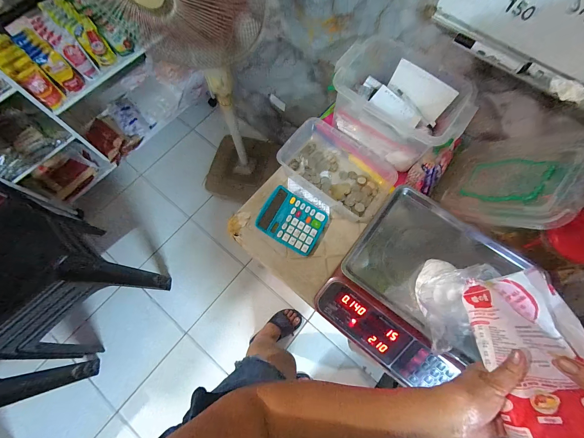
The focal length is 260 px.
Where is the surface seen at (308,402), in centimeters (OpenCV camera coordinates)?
(1.9, 20.9, 29.6)

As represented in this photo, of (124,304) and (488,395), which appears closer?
(488,395)

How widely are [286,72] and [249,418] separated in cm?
106.2

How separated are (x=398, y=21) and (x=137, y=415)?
5.478 feet

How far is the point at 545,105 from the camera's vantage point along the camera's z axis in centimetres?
55.8

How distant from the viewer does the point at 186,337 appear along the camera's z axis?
1.21m

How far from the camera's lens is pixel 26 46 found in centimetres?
88.8

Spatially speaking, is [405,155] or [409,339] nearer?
[409,339]

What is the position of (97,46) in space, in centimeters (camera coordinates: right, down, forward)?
(-73.6, -65.3, 98.7)

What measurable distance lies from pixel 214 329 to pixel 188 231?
1.630ft

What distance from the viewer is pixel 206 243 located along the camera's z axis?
4.456 ft

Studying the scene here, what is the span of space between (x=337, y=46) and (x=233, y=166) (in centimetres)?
79.3

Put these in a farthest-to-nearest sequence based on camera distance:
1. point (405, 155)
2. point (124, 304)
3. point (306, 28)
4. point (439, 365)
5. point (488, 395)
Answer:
1. point (124, 304)
2. point (306, 28)
3. point (405, 155)
4. point (439, 365)
5. point (488, 395)

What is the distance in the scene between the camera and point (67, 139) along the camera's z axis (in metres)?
1.09

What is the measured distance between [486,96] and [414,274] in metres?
0.48

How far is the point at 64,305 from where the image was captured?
0.84m

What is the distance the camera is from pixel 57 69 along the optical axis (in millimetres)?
927

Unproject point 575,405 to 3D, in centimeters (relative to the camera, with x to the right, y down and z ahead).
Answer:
(28.1, 18.5, 25.8)

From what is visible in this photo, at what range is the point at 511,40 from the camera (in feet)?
1.59

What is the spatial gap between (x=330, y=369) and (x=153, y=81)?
5.228ft

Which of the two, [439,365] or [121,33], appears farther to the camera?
[121,33]

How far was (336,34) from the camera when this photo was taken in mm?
733

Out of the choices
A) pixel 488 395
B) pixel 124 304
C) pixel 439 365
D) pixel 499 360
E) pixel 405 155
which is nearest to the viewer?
pixel 488 395
